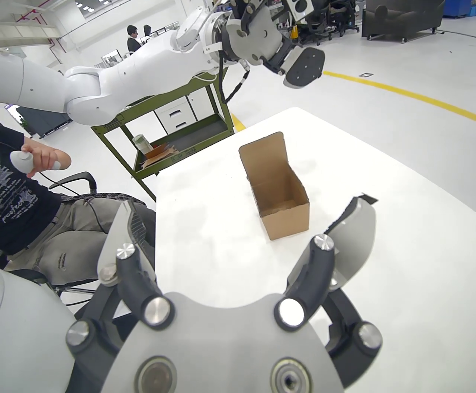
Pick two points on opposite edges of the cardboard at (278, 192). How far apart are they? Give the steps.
Real size ≈ 19.1 cm
Edges: (259, 139), (293, 234)
Size in pixels = sqrt((293 - 259)^2 + (234 - 139)^2) = 101 px
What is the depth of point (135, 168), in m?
1.04
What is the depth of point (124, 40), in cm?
415.0
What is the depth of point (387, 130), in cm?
120.8
